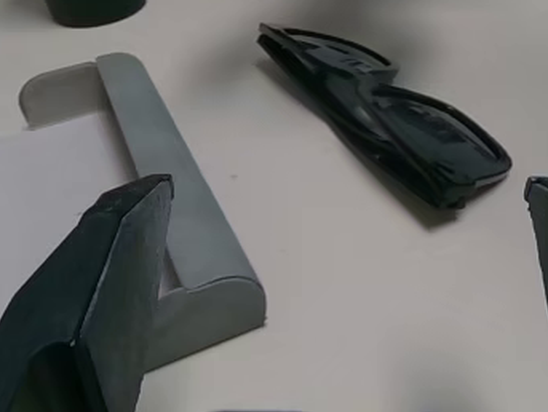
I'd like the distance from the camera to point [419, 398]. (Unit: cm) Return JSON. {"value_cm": 16.6}
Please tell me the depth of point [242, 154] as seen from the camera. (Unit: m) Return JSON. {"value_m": 0.256}
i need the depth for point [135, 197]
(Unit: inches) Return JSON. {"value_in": 4.2}
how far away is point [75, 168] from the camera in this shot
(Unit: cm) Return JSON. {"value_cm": 26.1}
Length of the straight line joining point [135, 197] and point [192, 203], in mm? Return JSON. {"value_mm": 93}
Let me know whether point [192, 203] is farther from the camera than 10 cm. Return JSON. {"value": true}
